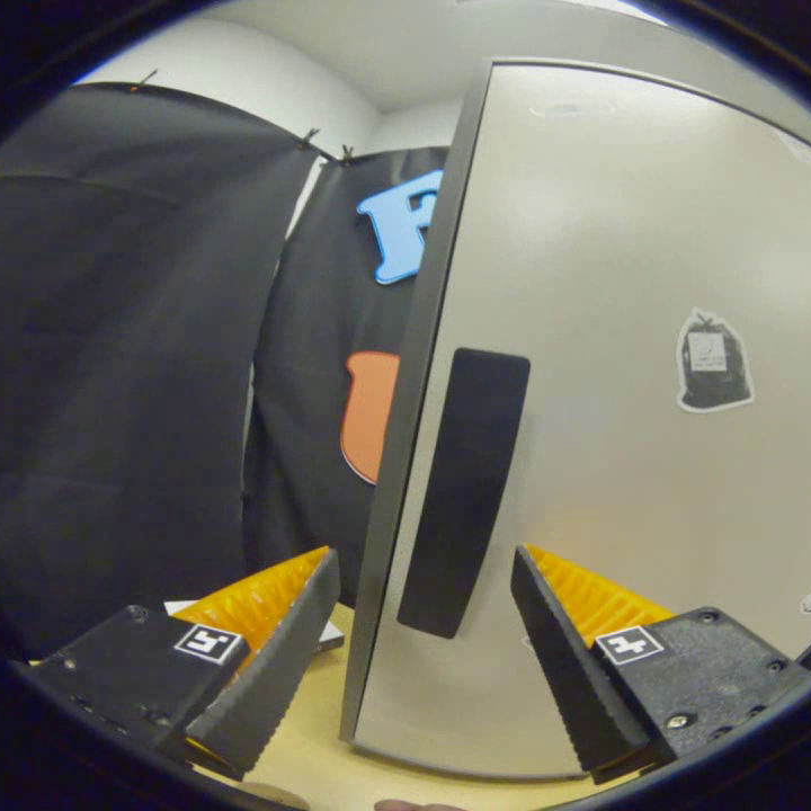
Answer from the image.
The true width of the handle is 2.7 centimetres.
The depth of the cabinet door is 12.8 centimetres.
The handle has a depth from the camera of 12.8 centimetres.
